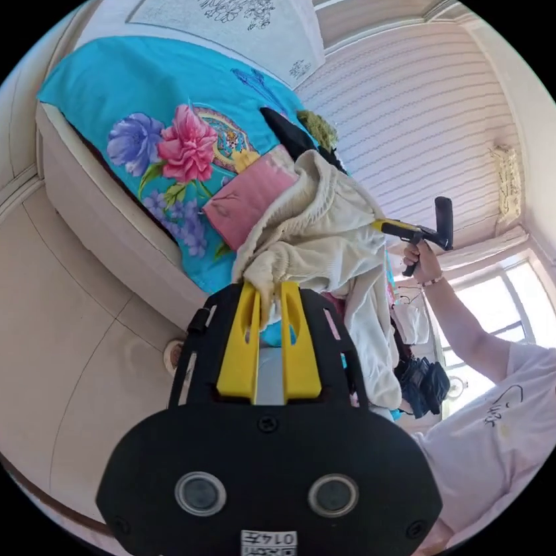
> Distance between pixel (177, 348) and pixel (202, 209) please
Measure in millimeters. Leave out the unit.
631
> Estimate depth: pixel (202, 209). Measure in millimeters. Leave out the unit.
243
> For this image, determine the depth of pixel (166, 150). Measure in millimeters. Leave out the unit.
206
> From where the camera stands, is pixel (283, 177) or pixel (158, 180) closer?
pixel (158, 180)
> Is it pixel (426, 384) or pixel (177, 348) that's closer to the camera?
pixel (177, 348)
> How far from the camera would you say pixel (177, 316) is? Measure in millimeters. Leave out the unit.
521
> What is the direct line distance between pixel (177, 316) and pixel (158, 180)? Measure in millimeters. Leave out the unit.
425
